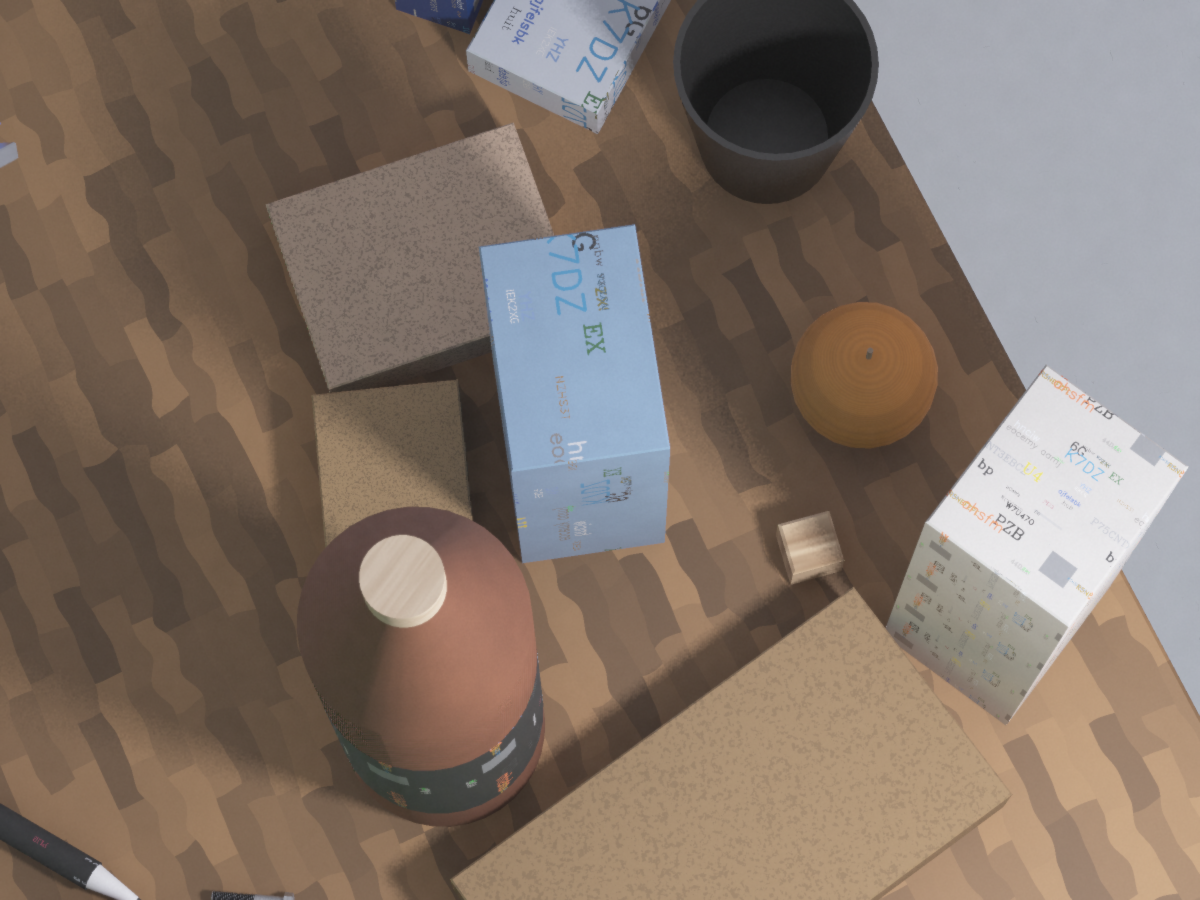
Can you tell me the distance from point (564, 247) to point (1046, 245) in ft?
3.014

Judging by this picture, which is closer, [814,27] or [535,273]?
[535,273]

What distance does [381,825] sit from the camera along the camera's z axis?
4.974ft

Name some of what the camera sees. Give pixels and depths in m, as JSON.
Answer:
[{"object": "box", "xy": [406, 257], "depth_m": 1.551}, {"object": "bottle", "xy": [426, 663], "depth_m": 1.259}]

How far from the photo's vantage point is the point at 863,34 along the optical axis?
59.19 inches

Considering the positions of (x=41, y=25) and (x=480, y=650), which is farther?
(x=41, y=25)

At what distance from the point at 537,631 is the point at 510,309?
7.71 inches

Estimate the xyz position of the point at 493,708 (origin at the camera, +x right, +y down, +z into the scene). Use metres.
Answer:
(-0.040, 0.096, 1.296)

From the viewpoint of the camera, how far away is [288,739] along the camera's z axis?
1.526 metres

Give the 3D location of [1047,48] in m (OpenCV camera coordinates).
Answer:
(0.295, -0.265, 2.301)

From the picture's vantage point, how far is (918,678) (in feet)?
4.895

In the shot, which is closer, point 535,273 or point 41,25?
point 535,273

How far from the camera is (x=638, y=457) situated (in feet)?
4.555

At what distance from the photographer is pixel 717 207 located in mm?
1585

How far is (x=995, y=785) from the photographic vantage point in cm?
148.0

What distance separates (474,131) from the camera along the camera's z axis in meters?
1.594

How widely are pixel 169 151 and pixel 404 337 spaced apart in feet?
0.489

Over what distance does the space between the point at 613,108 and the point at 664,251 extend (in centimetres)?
7.2
